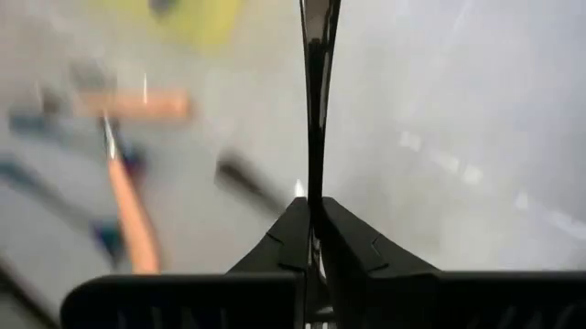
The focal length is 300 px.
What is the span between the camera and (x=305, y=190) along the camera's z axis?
8.48 inches

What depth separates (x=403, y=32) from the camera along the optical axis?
0.21 metres

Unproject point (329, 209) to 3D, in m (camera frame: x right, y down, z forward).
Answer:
(0.011, 0.014, 0.095)

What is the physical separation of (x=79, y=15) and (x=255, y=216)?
0.862ft

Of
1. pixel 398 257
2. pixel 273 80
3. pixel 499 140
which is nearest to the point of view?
pixel 398 257

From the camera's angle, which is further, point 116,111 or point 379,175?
point 116,111

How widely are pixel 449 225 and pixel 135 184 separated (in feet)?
0.80

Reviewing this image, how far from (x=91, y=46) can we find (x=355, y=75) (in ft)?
0.82

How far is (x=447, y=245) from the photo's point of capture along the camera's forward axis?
7.48 inches

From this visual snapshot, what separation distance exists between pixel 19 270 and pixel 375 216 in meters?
0.33

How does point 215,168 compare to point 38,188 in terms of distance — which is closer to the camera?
point 215,168

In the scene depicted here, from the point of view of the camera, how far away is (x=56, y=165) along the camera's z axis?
0.28 metres

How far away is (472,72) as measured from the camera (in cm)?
19.4

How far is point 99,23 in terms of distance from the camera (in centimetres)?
27.7

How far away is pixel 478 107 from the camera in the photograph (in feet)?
0.63

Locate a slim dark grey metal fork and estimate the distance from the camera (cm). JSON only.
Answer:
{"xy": [315, 109], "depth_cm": 9.5}

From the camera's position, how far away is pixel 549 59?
18.3 cm

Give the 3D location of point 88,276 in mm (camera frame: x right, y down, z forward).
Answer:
(-180, 98, 258)
